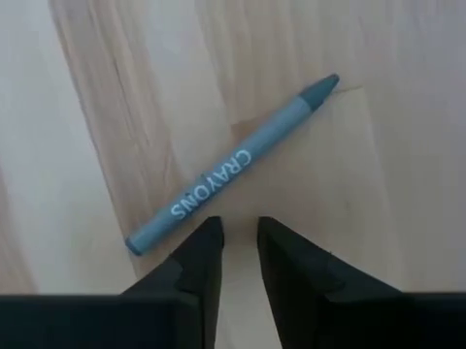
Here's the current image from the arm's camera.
Looking at the wrist feed, should the fingers be moved up or down to point at the grey-blue crayon? -> Up in the wrist-cam view.
depth from camera for the grey-blue crayon
I need it in cm. Roughly is fine. -> It's 9 centimeters away.
